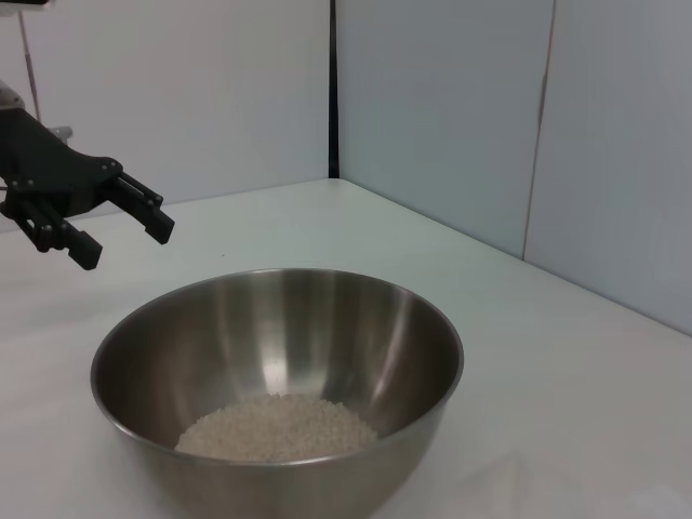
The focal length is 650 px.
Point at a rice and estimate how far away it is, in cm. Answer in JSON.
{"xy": [276, 427], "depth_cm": 46.9}
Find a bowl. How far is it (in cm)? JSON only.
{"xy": [282, 325], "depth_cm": 50.2}
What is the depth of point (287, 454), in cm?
43.6
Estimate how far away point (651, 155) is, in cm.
58.5
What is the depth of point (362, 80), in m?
0.921
